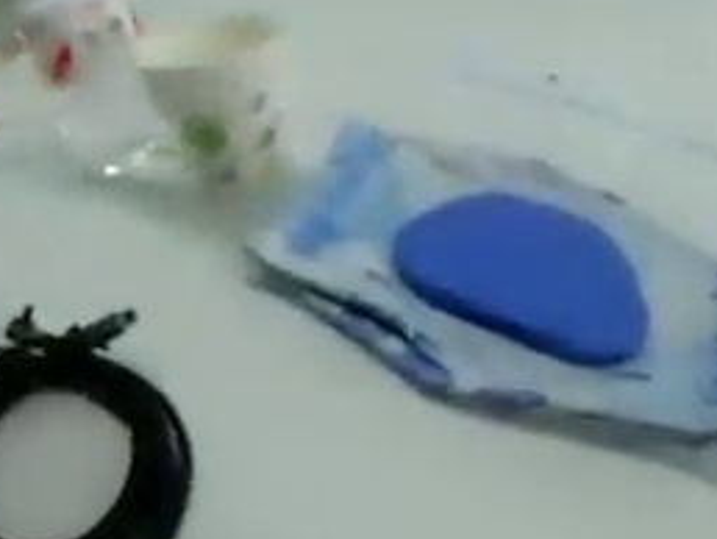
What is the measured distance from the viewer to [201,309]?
23.8cm

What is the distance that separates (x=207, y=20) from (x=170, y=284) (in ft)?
0.460

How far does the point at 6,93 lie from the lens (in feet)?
1.482

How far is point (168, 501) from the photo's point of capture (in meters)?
0.168

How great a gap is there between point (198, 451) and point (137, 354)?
0.055 metres

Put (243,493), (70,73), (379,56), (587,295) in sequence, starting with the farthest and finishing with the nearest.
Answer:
(379,56)
(70,73)
(587,295)
(243,493)

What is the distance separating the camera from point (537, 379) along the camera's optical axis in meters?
0.200

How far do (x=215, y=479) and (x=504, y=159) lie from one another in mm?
197

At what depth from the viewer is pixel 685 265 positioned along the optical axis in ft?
0.773

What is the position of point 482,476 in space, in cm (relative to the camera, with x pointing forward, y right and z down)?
(18.1, 4.3, 6.4)

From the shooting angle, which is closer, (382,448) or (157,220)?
(382,448)

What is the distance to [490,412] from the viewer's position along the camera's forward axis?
19.9cm

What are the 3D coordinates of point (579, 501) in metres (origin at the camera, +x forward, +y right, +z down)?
(0.173, 0.076, 0.071)

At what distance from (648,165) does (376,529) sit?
0.839 ft

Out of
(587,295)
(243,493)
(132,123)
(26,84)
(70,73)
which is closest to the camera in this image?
(243,493)

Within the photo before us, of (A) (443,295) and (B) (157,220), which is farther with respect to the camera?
(B) (157,220)

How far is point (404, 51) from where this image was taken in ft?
1.380

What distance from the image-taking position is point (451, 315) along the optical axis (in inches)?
8.89

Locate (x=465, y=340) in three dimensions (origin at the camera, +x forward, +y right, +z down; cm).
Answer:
(21.7, 4.0, 2.5)

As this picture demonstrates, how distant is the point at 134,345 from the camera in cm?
22.5

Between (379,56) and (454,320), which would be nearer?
(454,320)

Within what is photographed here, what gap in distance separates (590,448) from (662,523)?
1.48 inches

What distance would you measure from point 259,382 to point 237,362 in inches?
0.53
